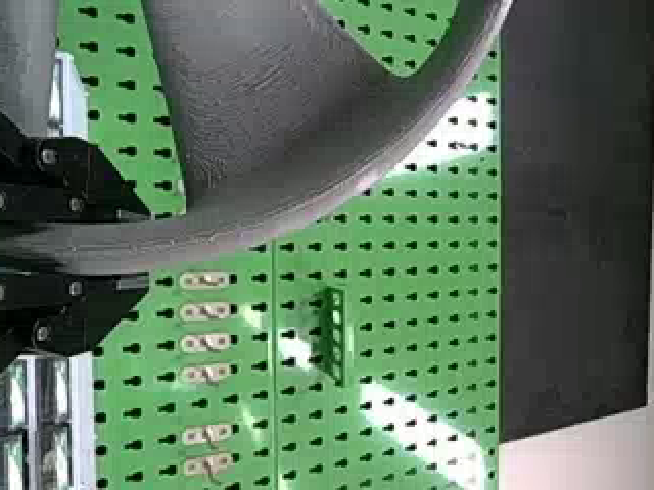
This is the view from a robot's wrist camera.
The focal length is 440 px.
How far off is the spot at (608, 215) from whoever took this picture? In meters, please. 1.138 meters
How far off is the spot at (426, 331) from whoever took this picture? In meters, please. 0.850 meters
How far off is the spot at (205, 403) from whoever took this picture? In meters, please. 0.699 meters
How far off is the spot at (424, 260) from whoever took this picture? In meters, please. 0.846 meters
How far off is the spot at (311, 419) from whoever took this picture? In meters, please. 0.762 meters
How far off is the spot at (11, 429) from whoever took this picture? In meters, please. 0.465 meters
